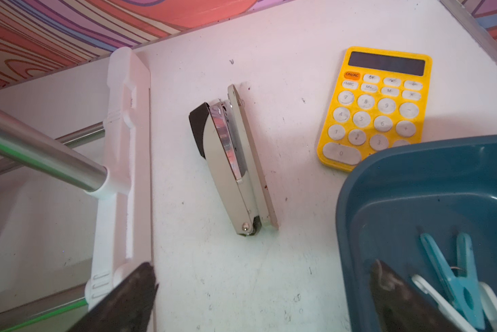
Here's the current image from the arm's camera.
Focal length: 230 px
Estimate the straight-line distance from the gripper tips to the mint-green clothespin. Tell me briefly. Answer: About 16 cm.
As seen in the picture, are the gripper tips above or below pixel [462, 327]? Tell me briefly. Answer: In the picture, the gripper tips are above pixel [462, 327].
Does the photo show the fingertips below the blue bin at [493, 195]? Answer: Yep.
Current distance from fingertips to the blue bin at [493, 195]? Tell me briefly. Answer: About 21 cm.
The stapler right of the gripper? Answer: Nope
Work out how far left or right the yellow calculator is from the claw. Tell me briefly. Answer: Close to 11 cm right.
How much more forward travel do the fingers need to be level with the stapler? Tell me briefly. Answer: Approx. 13 cm.
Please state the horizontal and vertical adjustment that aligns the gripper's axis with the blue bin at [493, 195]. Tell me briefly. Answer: The gripper should go 19 cm right and 3 cm down.
